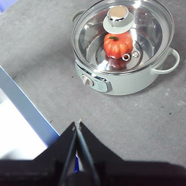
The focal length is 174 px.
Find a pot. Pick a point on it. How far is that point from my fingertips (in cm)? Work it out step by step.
Where the fingertips would meet: pixel (76, 126), depth ≈ 13.4 cm
Pot: pixel (124, 83), depth ≈ 41.7 cm
Forward = object depth - fingertip depth = 41.7 - 13.4 = 28.3 cm
Right of the fingertips ≈ 11.3 cm
Down from the fingertips ≈ -4.8 cm
Total distance = √(forward² + right² + down²) = √(28.3² + 11.3² + (-4.8)²) = 30.8 cm
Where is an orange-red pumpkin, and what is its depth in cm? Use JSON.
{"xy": [118, 44], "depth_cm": 45.9}
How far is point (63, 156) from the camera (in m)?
0.082
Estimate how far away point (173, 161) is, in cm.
41.6
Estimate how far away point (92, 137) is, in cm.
10.4
